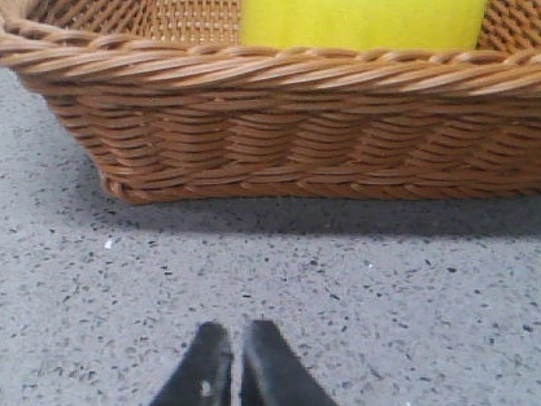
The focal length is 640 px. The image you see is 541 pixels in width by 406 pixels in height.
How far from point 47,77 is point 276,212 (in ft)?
0.32

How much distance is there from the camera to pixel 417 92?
0.18 metres

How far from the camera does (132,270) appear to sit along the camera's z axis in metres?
0.20

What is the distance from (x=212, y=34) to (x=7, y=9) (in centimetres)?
16.6

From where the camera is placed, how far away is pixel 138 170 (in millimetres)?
216

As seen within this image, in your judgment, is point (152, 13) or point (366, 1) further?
point (152, 13)

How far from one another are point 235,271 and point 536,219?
4.57 inches

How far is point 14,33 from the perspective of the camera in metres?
0.18

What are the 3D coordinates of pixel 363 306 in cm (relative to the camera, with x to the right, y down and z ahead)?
(2.8, 3.2, 19.7)

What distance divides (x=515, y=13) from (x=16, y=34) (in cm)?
23.8

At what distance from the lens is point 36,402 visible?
15.8cm

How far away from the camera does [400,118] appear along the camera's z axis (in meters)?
0.20

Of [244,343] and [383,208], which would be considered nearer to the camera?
[244,343]

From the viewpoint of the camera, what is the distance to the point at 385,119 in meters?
0.20

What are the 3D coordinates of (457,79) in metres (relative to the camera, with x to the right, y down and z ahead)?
(0.051, -0.034, 0.180)

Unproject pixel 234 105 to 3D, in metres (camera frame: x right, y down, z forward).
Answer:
(-0.011, -0.028, 0.185)

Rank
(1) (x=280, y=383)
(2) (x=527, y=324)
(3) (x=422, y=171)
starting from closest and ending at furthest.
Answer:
(1) (x=280, y=383), (2) (x=527, y=324), (3) (x=422, y=171)

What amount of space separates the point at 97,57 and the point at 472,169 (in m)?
0.13

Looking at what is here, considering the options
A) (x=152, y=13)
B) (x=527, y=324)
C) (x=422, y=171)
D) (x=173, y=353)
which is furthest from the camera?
(x=152, y=13)

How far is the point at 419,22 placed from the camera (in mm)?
258

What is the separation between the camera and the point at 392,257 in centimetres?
21.8

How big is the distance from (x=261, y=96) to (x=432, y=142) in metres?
0.06

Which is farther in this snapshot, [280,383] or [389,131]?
[389,131]
